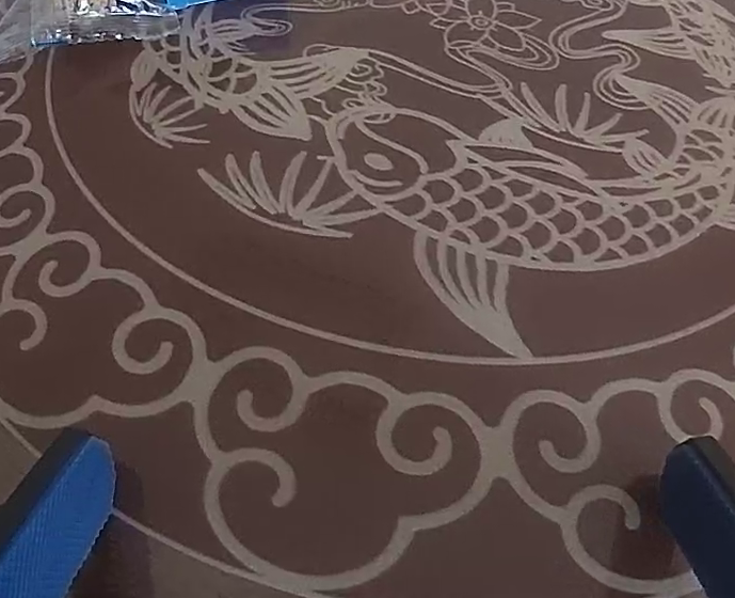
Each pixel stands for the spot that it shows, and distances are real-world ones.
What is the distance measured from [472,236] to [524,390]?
0.127 feet

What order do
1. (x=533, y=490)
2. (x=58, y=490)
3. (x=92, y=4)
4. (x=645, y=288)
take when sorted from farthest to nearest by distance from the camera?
(x=92, y=4) > (x=645, y=288) > (x=533, y=490) > (x=58, y=490)

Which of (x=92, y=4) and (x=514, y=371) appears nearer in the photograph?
(x=514, y=371)

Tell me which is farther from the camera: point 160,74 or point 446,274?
point 160,74

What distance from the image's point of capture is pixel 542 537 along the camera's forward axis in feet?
0.371

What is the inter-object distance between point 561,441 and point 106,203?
0.390 ft

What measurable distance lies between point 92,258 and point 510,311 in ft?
0.315

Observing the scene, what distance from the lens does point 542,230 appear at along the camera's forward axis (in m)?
0.150

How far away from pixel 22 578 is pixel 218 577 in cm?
4.0

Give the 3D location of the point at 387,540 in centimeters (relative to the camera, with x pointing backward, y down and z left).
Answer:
(-11.3, 4.4, -0.3)

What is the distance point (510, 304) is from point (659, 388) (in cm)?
3.7

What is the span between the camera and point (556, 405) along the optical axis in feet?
0.416

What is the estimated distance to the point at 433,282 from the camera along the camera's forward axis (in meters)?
0.142

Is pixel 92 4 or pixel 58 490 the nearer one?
pixel 58 490

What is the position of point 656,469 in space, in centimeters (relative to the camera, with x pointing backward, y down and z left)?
(-11.9, 3.5, -5.7)

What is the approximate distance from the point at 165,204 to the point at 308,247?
3.8 cm

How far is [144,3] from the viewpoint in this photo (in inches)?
7.29

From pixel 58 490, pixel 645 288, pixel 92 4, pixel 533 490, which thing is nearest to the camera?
pixel 58 490

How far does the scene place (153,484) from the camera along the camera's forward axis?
4.65 inches

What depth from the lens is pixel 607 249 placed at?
0.147 metres

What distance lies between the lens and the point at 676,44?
0.191 metres

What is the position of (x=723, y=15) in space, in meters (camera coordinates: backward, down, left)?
(-0.204, -0.104, -0.134)

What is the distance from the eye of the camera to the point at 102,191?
0.510 ft
